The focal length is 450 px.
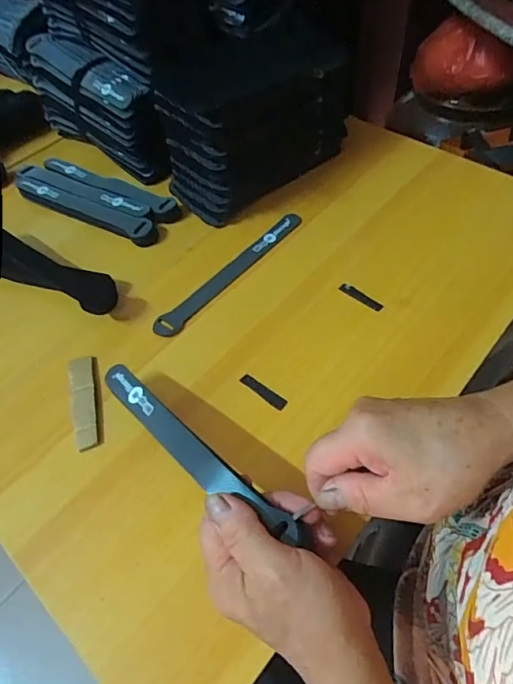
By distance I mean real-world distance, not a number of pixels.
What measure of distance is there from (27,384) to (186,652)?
0.252 meters

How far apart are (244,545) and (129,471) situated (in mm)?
137

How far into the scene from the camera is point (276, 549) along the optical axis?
23.2 centimetres

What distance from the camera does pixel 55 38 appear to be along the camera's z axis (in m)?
0.531

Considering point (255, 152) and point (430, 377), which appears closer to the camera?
point (430, 377)

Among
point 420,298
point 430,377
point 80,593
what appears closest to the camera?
point 80,593

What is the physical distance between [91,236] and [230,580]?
0.410 m

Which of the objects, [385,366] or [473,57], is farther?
[473,57]

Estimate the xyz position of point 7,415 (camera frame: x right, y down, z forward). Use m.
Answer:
(-0.209, 0.062, 0.378)

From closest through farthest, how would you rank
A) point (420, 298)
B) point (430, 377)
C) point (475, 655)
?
1. point (475, 655)
2. point (430, 377)
3. point (420, 298)

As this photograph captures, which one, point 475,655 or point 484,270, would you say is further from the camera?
point 484,270

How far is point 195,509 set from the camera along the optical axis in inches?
12.61

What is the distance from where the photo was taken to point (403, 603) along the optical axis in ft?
1.121

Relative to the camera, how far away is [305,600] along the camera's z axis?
0.720ft

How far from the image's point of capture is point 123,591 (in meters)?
0.297

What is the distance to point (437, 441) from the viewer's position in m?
0.226

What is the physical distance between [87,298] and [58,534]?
0.657 ft

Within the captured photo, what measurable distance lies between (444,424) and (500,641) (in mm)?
93

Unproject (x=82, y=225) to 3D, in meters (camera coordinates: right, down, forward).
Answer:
(-0.200, -0.134, 0.518)

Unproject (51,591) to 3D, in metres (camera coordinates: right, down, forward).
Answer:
(-0.136, 0.166, 0.299)

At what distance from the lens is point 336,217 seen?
49.1 centimetres

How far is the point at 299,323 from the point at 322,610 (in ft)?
0.800

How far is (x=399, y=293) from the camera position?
0.429 m
